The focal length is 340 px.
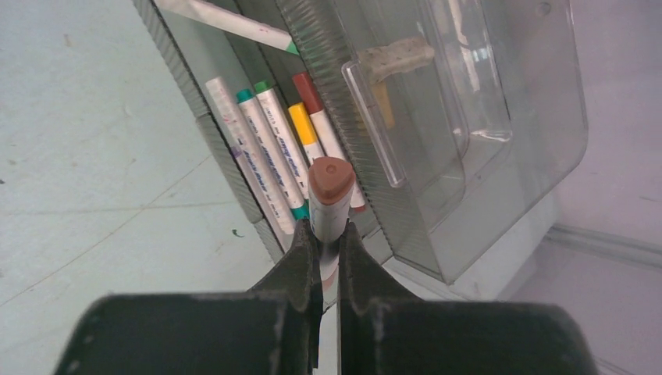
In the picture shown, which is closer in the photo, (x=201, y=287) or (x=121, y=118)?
(x=121, y=118)

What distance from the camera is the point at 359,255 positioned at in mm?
101

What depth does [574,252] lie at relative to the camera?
0.582 meters

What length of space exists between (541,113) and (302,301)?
28.9 cm

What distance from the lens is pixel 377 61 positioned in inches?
7.93

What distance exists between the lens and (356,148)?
0.682 feet

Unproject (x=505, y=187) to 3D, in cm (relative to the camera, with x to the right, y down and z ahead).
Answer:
(14.4, 0.0, 28.1)

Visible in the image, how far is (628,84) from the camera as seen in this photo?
0.408 m

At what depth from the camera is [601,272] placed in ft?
1.748

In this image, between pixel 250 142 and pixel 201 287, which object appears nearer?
pixel 250 142

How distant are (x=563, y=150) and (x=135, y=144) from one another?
1.109 feet

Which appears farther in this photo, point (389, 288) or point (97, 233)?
point (97, 233)

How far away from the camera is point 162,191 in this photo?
0.886ft

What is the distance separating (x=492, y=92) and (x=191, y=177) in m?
0.269

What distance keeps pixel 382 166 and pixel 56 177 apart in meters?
0.227

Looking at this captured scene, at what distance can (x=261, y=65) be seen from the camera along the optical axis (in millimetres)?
248

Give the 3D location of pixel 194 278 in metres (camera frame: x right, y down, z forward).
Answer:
(-0.121, 0.079, 0.292)

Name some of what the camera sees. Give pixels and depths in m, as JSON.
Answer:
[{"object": "brown-capped marker", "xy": [331, 191], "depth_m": 0.087}]
